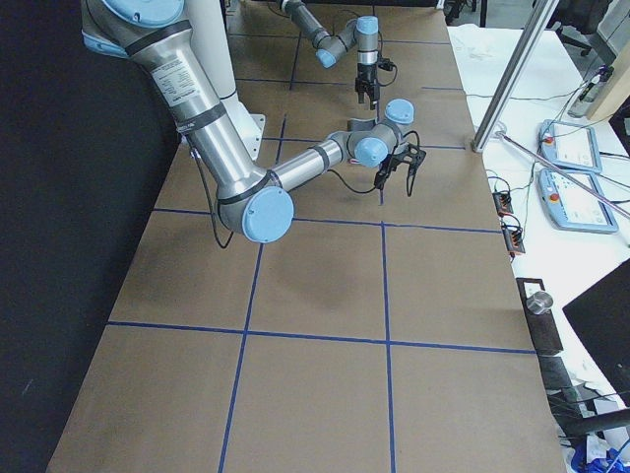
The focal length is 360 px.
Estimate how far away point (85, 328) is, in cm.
109.4
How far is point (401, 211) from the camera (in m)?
1.27
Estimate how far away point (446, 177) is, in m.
1.36
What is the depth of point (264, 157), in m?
1.42
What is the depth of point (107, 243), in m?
1.17
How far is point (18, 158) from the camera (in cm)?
77.1
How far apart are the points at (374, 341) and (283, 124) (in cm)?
96.5
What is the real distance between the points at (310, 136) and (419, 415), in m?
1.07
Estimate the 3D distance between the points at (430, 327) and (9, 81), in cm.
113.7
